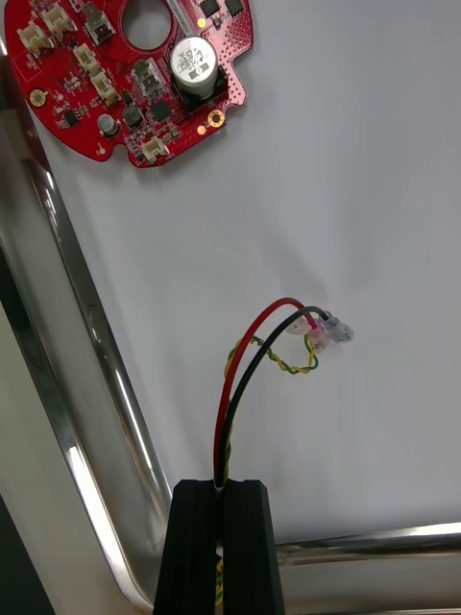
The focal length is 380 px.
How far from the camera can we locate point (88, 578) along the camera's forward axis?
0.231 m

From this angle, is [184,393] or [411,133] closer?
[411,133]

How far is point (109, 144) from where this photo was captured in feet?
0.477

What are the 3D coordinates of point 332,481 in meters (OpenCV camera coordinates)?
(0.053, 0.084, 0.181)

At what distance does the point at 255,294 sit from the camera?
164mm

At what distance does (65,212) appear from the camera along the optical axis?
0.553 feet

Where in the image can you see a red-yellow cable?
[229,378]

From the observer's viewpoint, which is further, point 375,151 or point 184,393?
point 184,393

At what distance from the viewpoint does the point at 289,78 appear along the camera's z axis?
141 millimetres

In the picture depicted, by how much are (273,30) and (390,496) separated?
0.206 meters

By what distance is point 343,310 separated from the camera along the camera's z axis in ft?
0.526

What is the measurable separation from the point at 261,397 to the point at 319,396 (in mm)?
26

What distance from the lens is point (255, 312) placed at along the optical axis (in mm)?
166

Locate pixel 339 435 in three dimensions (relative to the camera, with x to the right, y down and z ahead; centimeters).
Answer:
(5.4, 6.0, 17.5)

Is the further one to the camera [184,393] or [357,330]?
[184,393]

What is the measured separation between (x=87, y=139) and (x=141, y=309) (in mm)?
74

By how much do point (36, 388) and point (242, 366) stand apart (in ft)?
0.294

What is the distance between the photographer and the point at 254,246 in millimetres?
159
